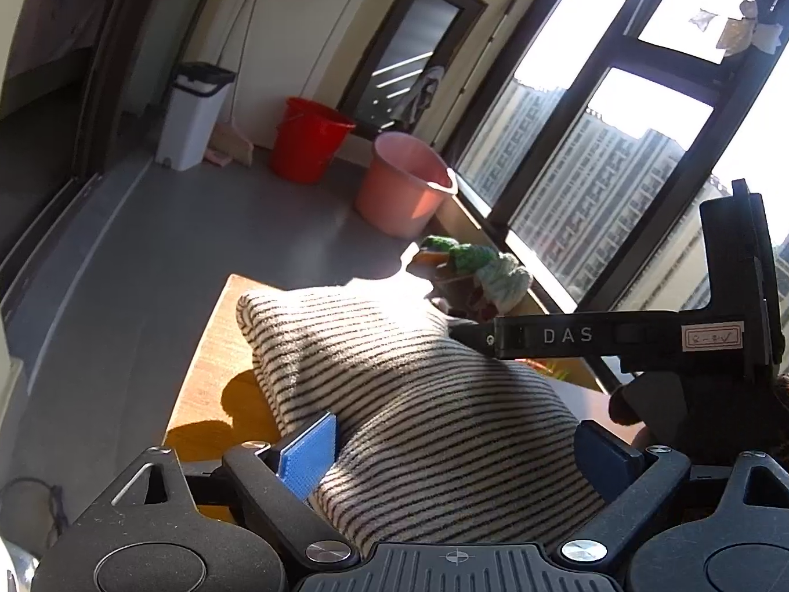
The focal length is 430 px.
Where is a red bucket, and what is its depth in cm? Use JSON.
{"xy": [310, 132], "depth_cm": 163.5}
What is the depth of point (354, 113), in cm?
201.2
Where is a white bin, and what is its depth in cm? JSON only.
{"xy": [200, 85], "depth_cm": 113.7}
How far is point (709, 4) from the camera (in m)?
0.989
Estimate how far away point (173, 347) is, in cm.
76.1
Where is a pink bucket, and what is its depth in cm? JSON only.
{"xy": [406, 182], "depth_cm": 168.2}
